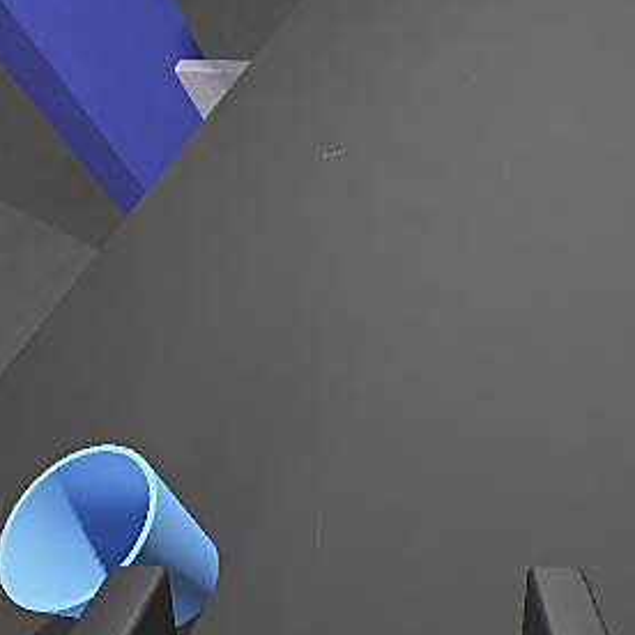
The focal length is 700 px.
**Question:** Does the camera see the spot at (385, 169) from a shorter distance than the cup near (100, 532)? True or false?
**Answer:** False

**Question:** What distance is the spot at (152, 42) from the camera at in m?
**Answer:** 1.340 m

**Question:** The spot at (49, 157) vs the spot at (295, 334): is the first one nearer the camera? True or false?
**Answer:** False

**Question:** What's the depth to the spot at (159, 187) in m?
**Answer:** 0.612 m

